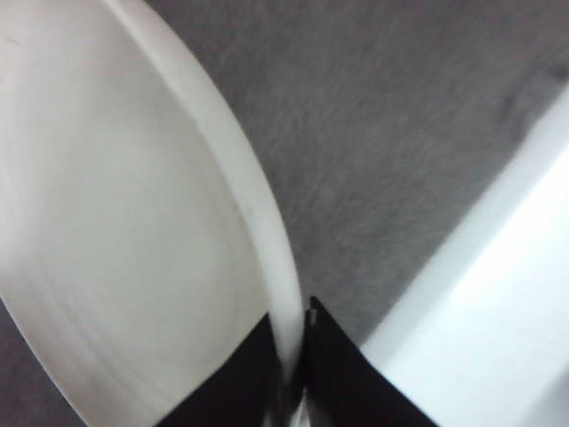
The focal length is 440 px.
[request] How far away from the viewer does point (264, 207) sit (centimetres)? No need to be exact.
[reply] 11 centimetres.
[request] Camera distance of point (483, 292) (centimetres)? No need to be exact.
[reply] 23 centimetres.
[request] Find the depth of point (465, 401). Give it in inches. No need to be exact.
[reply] 9 inches.
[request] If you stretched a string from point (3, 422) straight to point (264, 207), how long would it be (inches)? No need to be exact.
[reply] 11 inches.
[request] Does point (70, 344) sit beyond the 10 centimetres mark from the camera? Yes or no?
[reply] Yes.
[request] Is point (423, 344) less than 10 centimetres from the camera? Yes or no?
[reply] No.
